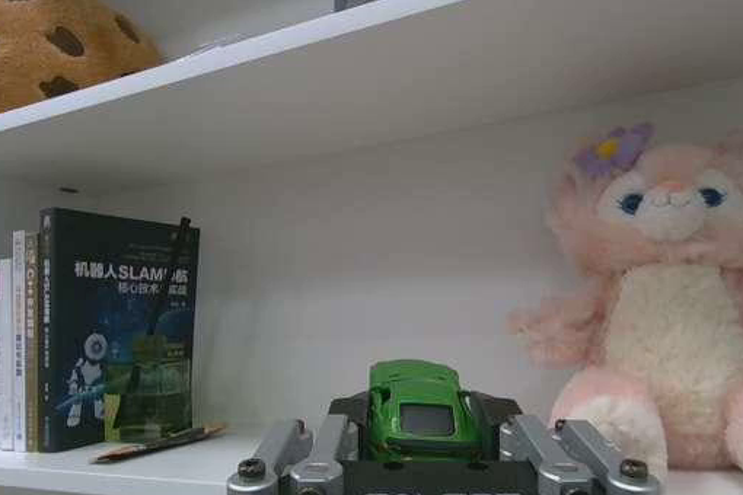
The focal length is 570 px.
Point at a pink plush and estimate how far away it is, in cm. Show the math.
Pixel: (673, 232)
Opposite edges: (689, 146), (689, 468)
Apparent span = 468 - 146 = 322 px
Real span ≈ 24.0 cm
Distance = focal length × real span / apparent span = 570 × 24.0 / 322 = 42.5 cm
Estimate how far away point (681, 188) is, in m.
0.418
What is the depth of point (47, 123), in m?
0.542
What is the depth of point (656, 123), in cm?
54.2
